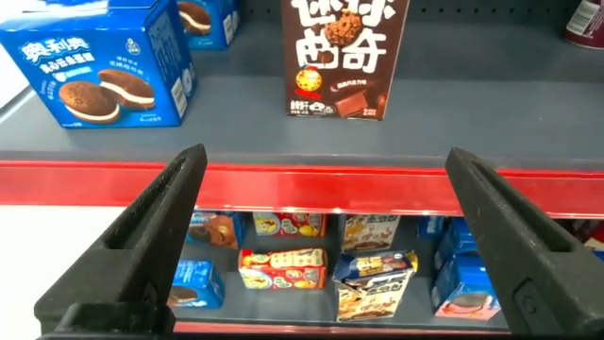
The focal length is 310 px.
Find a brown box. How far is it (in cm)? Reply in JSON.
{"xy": [343, 34], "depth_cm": 22.8}
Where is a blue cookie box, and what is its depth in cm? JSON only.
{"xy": [229, 15], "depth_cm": 37.6}
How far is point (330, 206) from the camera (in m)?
0.254
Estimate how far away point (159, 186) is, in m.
0.100
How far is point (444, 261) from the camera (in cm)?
56.4
